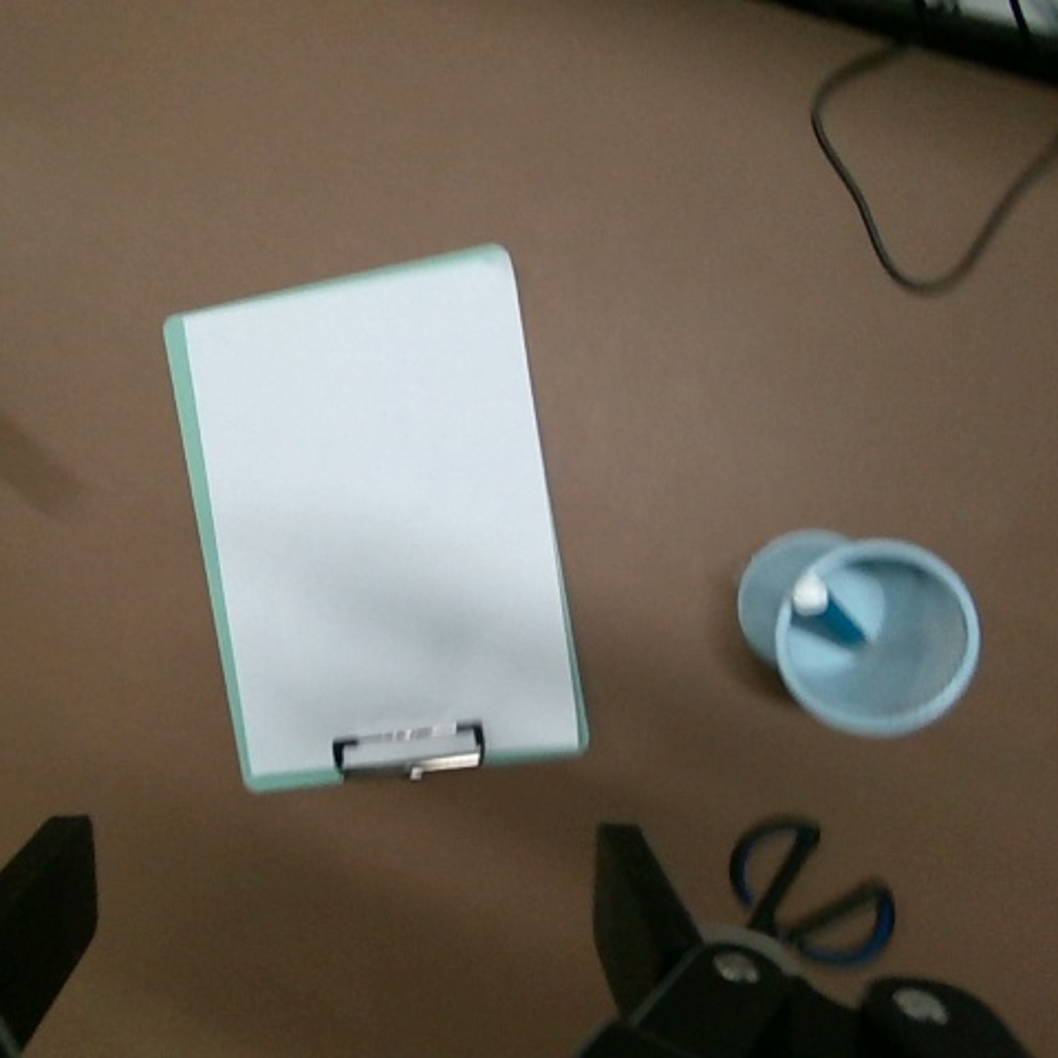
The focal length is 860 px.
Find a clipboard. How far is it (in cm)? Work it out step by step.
Pixel: (362, 439)
Edge pixels: (335, 281), (415, 777)
Span in the image = √((415 − 335)² + (777 − 281)²) = 502 px
Real span ≈ 31.0 cm
Depth = focal length × real span ÷ span in the image = 860 × 31.0 ÷ 502 = 53.1 cm
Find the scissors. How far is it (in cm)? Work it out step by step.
Pixel: (871, 893)
Edge pixels: (739, 838), (874, 955)
Span in the image = √((874 − 739)² + (955 − 838)²) = 179 px
Real span ≈ 10.1 cm
Depth = focal length × real span ÷ span in the image = 860 × 10.1 ÷ 179 = 48.5 cm
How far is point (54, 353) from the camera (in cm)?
56.0
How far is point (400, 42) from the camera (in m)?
0.513
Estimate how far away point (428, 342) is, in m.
0.518
